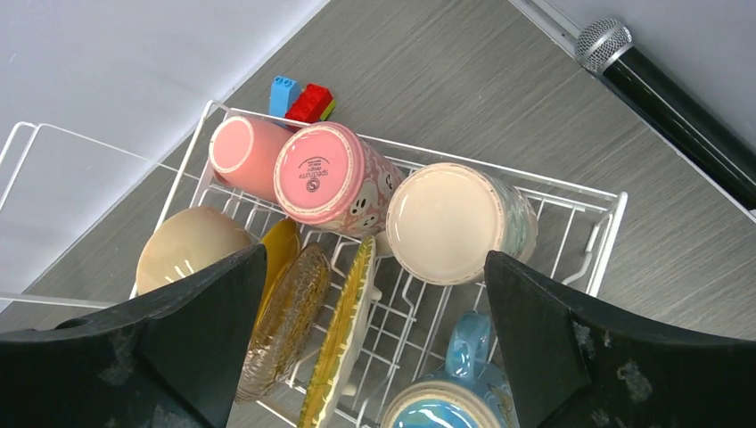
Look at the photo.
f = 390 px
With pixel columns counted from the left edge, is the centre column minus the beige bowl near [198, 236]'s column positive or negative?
positive
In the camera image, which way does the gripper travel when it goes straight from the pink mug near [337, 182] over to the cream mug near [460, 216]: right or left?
right
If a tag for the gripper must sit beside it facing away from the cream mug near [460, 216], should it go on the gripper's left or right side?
left
